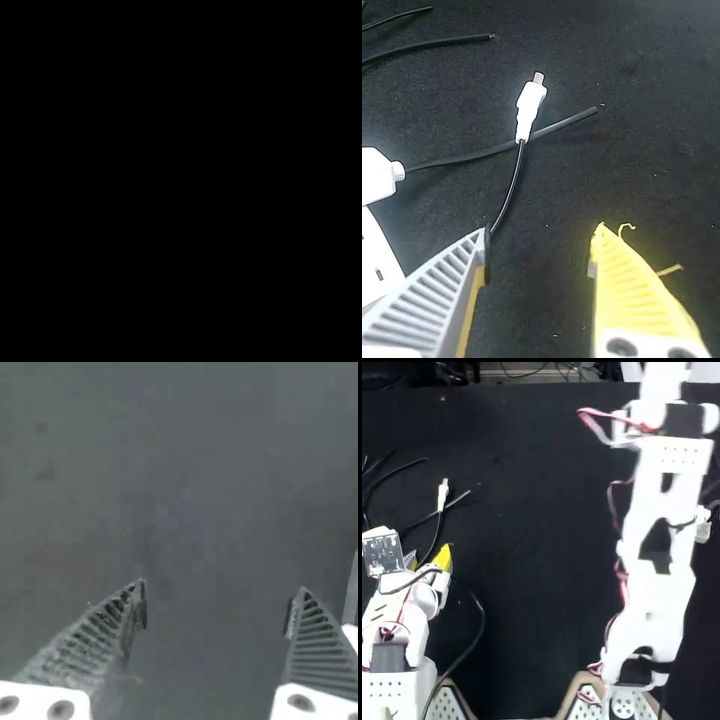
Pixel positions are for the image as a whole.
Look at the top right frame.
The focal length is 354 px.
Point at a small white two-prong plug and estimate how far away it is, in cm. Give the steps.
Location: (531, 105)
Endpoints: (516, 103), (538, 111)
Size in pixels = √((538 − 516)² + (111 − 103)²) = 23 px
Physical size ≈ 1.5 cm
Distance from the camera = focal length × physical size / size in pixels = 354 × 1.5 / 23 = 23.1 cm
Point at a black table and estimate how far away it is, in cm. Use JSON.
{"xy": [687, 116], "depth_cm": 26.8}
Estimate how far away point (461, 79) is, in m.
0.25
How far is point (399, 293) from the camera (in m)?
0.09
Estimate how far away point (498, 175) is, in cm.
21.3
